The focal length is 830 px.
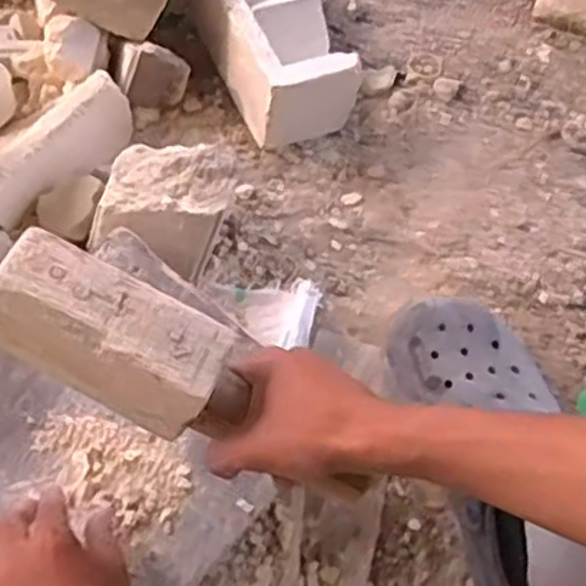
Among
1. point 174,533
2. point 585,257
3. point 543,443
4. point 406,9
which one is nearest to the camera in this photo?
point 543,443

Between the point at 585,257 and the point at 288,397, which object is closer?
the point at 288,397

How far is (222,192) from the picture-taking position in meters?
0.695

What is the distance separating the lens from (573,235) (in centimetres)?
80.4

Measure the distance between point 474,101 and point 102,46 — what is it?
1.277 ft

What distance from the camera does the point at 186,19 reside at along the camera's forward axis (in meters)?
0.892

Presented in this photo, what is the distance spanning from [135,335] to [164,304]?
25mm

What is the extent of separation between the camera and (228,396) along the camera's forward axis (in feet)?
1.629

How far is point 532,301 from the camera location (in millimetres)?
765

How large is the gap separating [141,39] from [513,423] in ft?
1.849

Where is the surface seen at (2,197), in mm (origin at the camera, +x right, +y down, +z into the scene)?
(-247, -82, 696)

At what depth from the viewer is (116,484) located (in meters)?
0.596

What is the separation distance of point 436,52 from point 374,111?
103 mm

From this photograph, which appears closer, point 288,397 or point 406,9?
point 288,397

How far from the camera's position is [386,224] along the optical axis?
0.805 meters

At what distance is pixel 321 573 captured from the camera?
25.36 inches

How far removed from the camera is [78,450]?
0.605 meters

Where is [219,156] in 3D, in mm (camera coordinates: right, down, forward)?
(-63, -118, 703)

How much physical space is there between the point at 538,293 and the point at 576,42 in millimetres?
310

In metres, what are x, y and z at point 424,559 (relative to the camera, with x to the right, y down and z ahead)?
(0.102, 0.205, 0.662)

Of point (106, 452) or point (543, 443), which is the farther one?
point (106, 452)

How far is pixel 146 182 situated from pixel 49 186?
0.338 feet

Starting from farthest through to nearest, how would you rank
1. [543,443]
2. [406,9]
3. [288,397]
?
[406,9], [288,397], [543,443]
